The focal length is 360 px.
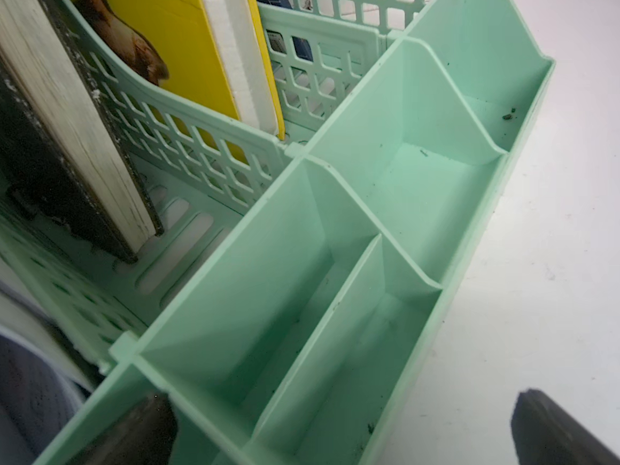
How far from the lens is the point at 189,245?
0.23 m

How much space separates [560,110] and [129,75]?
0.876 ft

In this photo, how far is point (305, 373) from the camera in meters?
0.13

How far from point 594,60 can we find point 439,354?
0.25m

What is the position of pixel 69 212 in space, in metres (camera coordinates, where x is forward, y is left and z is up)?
(0.224, 0.138, 0.012)

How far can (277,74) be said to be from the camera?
0.24 meters

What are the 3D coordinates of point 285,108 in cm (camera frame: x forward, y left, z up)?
(25.8, 1.7, 8.5)

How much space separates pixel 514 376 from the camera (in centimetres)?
15.9

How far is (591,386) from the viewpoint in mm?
150

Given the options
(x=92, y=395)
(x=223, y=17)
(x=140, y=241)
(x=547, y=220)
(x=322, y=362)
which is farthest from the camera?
(x=140, y=241)

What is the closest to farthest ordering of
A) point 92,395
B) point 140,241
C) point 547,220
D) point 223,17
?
point 92,395 → point 223,17 → point 547,220 → point 140,241

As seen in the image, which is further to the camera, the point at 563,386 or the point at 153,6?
the point at 153,6

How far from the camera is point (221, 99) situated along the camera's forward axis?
208 millimetres

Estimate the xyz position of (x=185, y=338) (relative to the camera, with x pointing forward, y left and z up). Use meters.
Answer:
(0.121, 0.039, -0.031)

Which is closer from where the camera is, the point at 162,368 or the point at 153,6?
the point at 162,368

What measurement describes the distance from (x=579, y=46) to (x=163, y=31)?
11.94 inches

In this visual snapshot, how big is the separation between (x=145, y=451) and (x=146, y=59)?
20.5 centimetres

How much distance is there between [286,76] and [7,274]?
0.569 feet

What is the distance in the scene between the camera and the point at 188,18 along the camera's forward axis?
176 mm

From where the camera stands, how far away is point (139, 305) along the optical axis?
0.21 m

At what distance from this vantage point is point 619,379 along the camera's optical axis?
5.84 inches

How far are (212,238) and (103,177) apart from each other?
6.5cm

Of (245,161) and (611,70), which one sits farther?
(611,70)
